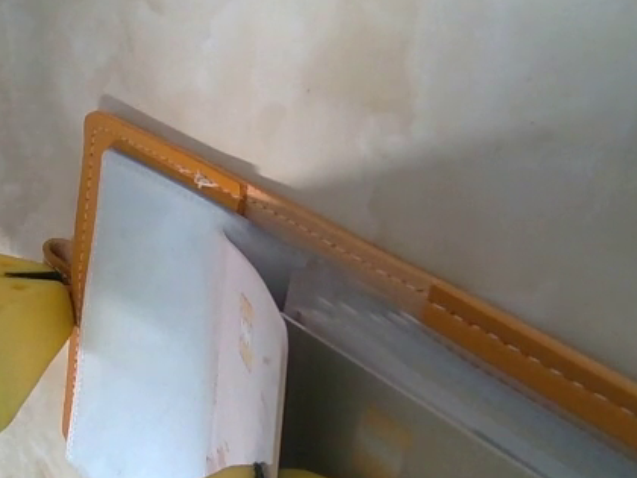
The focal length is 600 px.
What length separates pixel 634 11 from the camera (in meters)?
0.073

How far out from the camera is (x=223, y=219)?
0.384ft

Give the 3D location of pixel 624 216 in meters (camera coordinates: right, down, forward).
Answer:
(0.037, -0.003, 0.076)

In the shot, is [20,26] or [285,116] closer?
[285,116]

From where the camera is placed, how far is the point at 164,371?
0.441 ft

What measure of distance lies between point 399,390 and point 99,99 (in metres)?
0.106

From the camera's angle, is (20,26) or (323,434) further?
(20,26)

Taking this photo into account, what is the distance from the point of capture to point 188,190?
0.123 metres

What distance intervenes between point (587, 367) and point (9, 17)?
181mm

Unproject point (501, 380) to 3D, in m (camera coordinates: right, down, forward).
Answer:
(0.026, 0.020, 0.087)

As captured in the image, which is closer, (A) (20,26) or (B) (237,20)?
(B) (237,20)

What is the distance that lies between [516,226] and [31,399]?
0.189 meters

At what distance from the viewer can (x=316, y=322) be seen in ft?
0.346

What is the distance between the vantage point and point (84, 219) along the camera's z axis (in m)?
0.151

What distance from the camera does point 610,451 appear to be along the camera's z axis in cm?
7.9

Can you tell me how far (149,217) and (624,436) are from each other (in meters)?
0.099

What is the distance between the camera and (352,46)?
0.323 feet

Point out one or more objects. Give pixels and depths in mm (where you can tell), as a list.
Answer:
- holder (540,360): 84 mm
- pale clear sleeve page (169,343)
